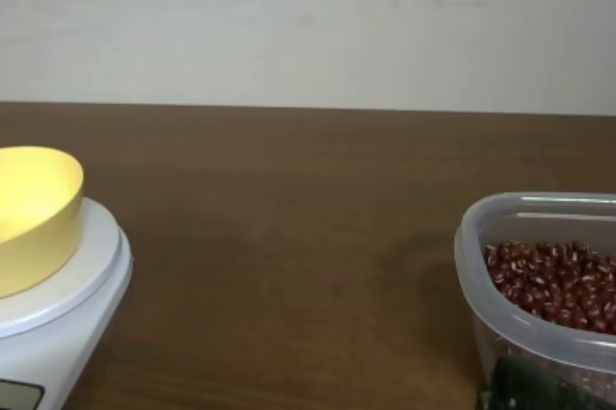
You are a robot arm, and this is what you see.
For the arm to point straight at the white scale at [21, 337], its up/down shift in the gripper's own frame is 143 millimetres down.
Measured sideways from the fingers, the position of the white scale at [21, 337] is 117 millimetres to the left.
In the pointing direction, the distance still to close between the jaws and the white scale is 173 millimetres.
